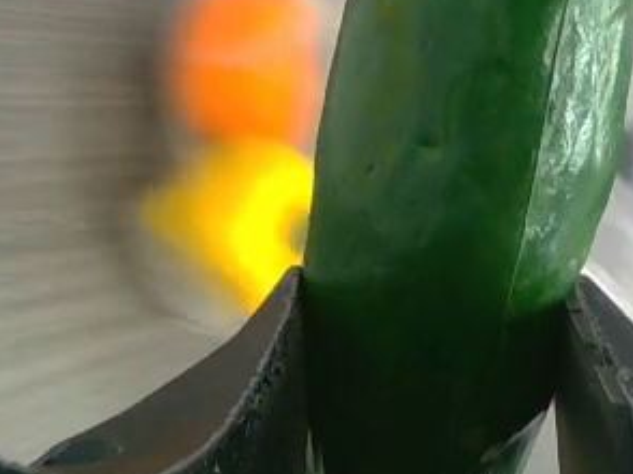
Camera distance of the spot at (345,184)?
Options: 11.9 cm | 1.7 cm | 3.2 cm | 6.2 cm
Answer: 11.9 cm
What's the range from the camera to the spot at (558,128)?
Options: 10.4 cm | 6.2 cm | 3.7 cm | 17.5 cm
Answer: 10.4 cm
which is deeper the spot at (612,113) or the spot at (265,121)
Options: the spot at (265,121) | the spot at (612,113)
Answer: the spot at (265,121)
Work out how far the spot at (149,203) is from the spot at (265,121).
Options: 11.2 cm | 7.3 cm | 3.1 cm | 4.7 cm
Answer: 7.3 cm
